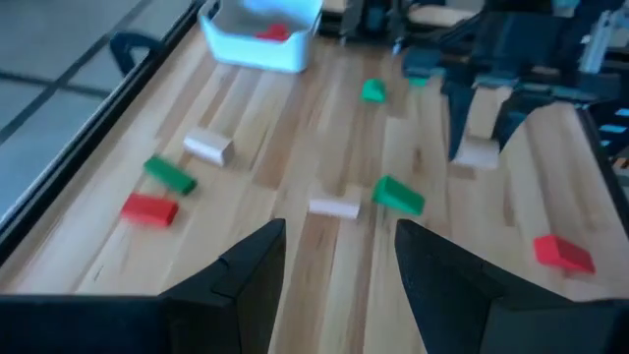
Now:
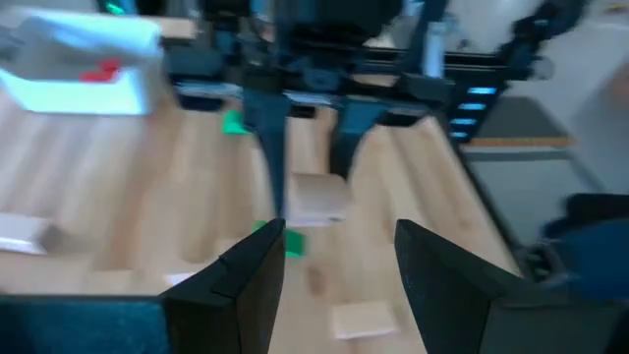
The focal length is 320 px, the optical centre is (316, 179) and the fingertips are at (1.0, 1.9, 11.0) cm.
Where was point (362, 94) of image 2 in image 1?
[535, 83]
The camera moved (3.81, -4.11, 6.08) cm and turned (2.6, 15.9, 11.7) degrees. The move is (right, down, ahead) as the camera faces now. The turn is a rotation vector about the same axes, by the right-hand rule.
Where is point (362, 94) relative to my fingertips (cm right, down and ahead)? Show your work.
Match in image 1: (535, 83)
Lens distortion: too large to triangulate
Depth ~ 21.3 cm
Right of the camera = (x - centre x) * depth / focal length = (362 - 316) * 21.3 / 320 = 3.1 cm
Down from the camera = (y - centre y) * depth / focal length = (94 - 179) * 21.3 / 320 = -5.7 cm
Offset = (right, down, depth) - fingertips = (3.1, -5.7, 21.3) - (1.0, 1.9, 11.0) = (2.1, -7.6, 10.3) cm
Is that point where the fingertips would close? no
